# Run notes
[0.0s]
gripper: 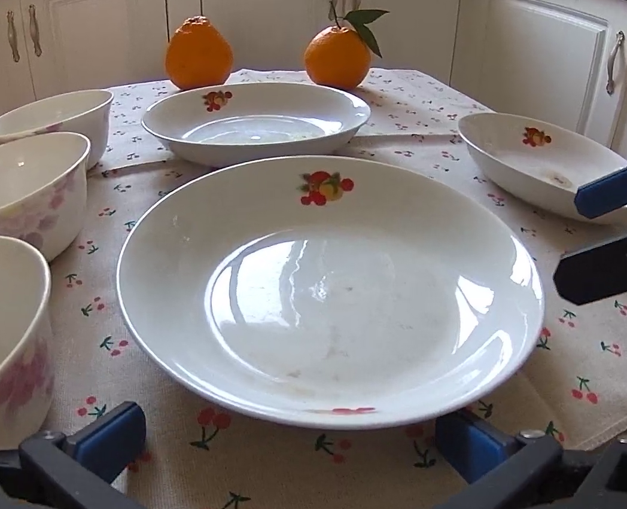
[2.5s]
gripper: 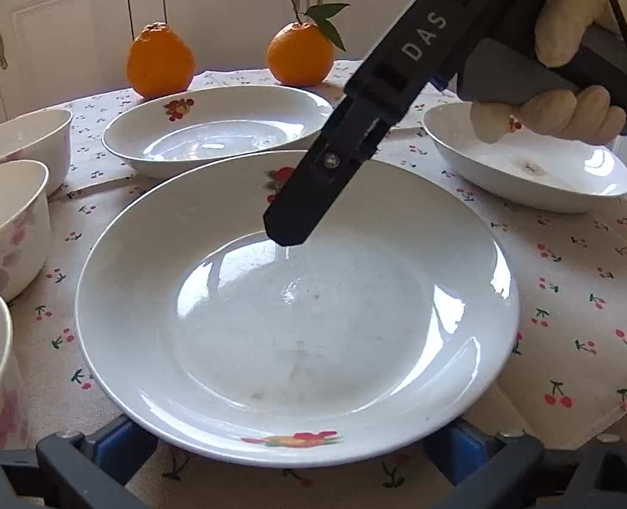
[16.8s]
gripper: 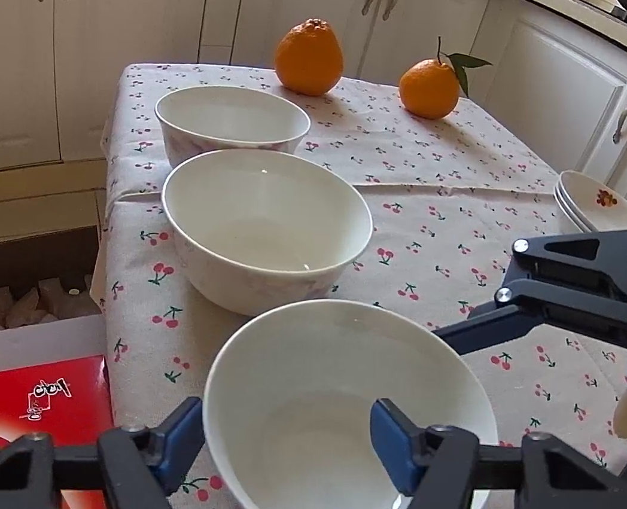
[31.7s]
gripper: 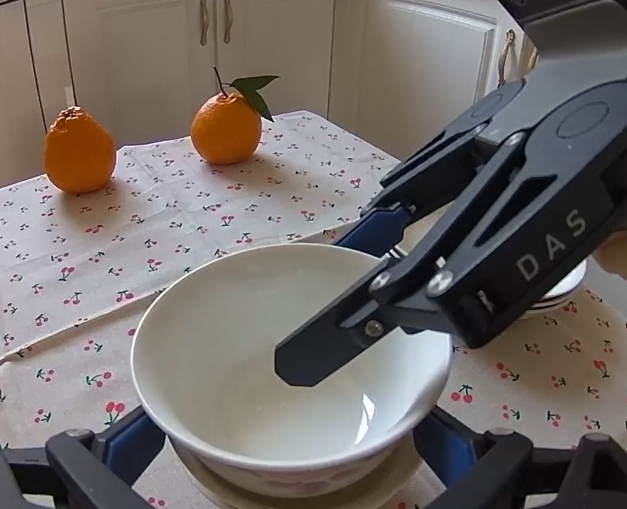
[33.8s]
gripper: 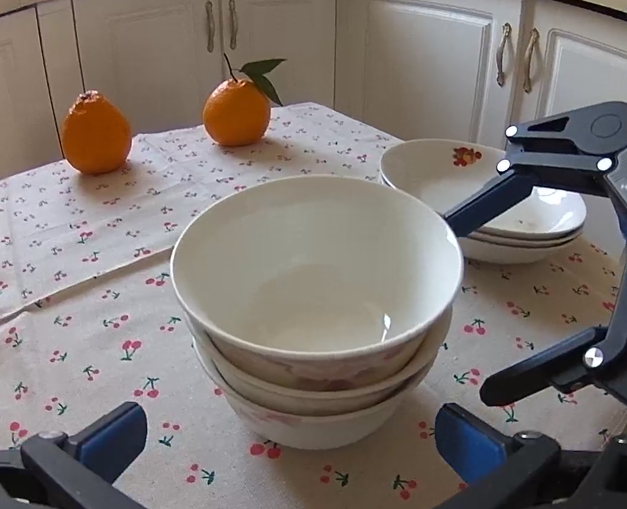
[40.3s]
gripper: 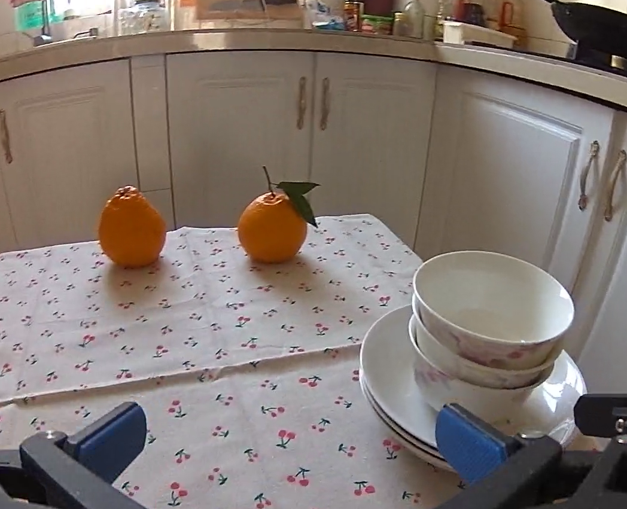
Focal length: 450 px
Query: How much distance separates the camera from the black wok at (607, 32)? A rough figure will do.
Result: I'd say 766 mm.
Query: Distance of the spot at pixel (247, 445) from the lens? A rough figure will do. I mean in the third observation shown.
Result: The spot at pixel (247, 445) sits about 154 mm away.
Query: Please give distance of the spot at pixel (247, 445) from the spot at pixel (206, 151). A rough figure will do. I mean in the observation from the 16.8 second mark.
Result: ~182 mm
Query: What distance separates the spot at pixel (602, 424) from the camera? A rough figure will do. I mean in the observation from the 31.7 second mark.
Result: Looks like 237 mm.
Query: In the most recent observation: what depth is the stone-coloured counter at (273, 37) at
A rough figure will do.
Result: I'd estimate 992 mm.
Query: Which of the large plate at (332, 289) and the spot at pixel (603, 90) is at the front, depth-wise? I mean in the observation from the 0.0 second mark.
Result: I'd say the large plate at (332, 289).
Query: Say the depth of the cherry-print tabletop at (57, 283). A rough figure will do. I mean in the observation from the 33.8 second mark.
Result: About 291 mm from the camera.
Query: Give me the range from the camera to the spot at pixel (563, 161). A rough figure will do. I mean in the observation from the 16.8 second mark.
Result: I'd estimate 1028 mm.
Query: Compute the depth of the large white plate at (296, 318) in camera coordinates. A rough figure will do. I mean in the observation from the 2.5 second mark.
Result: 180 mm, roughly.
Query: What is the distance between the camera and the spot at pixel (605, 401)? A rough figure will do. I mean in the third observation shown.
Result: It's 247 mm away.
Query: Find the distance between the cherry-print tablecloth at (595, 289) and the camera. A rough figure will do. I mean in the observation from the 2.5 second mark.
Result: That's 226 mm.
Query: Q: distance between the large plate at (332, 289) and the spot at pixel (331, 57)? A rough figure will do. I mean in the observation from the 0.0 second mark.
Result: About 378 mm.
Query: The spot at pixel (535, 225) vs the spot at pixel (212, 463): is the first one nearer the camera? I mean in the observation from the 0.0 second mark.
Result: No
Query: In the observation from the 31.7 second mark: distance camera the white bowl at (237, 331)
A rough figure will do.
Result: I'd say 189 mm.
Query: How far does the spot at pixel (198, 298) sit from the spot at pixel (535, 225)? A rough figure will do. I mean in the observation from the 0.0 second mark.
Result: Roughly 225 mm in a straight line.
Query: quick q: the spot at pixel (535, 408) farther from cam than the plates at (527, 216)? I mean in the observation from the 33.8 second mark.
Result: No
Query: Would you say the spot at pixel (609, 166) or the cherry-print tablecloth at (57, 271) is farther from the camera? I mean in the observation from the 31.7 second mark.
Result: That would be the cherry-print tablecloth at (57, 271).
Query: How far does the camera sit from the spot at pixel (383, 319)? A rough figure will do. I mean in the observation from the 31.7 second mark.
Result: 118 mm or so.
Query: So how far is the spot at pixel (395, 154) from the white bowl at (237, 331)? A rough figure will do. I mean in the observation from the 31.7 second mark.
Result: Roughly 1100 mm in a straight line.
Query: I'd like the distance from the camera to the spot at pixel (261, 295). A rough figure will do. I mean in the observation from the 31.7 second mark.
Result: About 197 mm from the camera.
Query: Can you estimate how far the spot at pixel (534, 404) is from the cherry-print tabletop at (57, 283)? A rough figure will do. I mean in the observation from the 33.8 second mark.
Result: Around 327 mm.
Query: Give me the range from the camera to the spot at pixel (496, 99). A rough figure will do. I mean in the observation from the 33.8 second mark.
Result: Somewhere near 892 mm.
